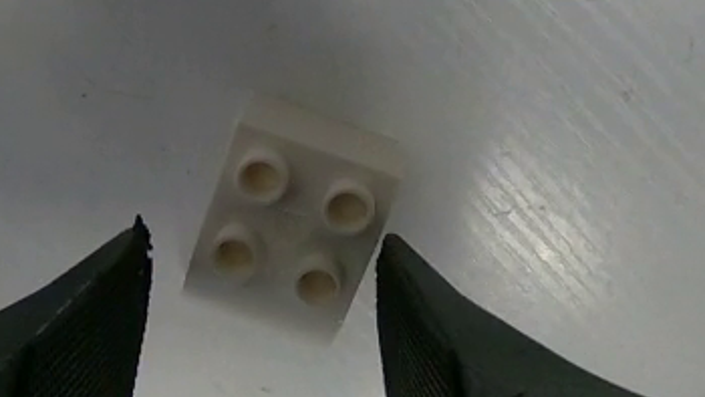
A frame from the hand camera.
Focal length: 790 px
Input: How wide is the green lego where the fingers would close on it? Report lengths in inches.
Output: no green lego visible
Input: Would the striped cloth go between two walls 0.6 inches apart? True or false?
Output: no striped cloth visible
